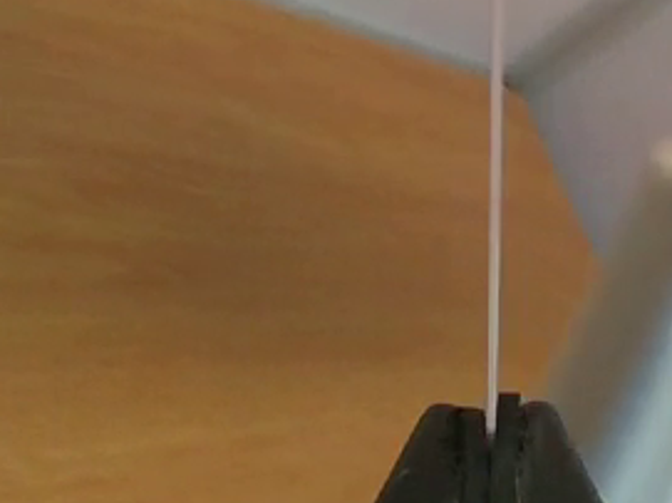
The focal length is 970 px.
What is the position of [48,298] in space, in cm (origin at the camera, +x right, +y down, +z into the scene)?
(-12.6, 1.9, 46.4)

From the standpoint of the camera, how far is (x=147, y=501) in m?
0.449

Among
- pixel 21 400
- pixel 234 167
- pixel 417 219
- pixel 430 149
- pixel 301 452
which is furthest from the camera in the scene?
pixel 430 149

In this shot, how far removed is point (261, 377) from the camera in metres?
0.529

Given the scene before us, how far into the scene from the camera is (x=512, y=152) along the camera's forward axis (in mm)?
873

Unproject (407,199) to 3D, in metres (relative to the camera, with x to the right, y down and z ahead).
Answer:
(0.053, -0.038, 0.707)

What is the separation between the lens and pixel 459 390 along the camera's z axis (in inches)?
25.11

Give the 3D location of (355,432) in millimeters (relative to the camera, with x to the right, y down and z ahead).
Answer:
(13, 98, 555)

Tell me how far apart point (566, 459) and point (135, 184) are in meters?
0.473

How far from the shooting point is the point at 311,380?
1.811 ft

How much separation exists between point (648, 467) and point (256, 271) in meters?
0.375

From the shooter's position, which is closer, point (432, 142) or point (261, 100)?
point (261, 100)

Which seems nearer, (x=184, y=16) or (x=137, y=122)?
(x=137, y=122)

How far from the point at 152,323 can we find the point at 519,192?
1.420ft

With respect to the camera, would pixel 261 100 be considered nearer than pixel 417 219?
Yes

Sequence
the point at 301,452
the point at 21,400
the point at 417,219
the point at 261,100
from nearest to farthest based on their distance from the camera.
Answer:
the point at 21,400, the point at 301,452, the point at 261,100, the point at 417,219

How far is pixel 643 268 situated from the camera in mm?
212

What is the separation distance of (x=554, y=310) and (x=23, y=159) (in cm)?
44.1

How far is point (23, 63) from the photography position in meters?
0.520

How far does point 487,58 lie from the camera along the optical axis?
3.061 ft

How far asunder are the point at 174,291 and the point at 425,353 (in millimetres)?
186

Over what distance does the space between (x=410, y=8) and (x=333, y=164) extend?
22.7cm

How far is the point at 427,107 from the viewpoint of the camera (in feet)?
2.622
